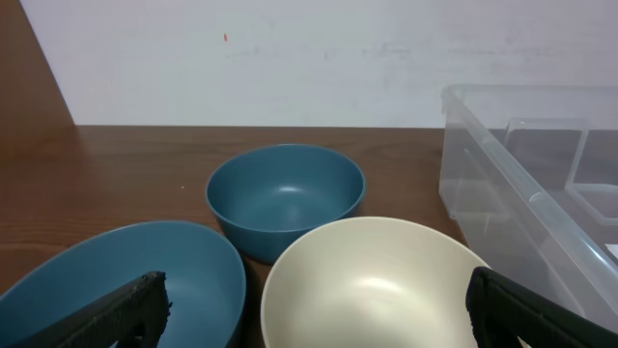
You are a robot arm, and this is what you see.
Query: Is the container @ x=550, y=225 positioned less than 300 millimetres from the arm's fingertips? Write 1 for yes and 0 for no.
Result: 1
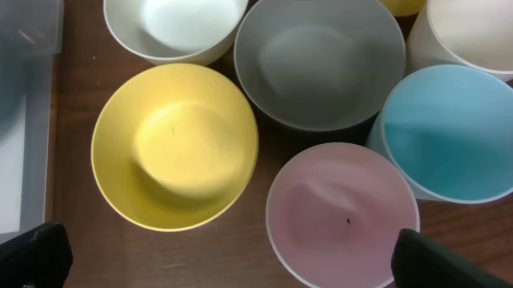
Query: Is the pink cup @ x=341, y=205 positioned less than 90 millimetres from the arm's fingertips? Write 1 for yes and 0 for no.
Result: 0
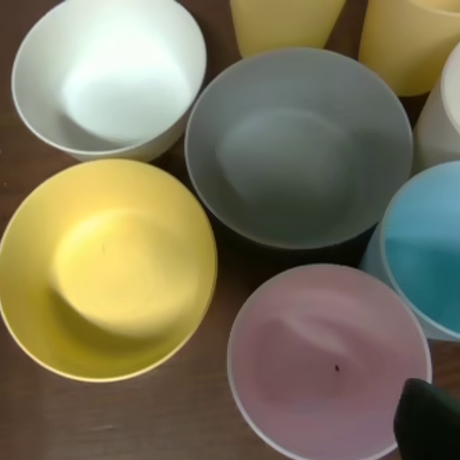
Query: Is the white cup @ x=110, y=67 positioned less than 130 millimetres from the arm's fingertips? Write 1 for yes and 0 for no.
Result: 0
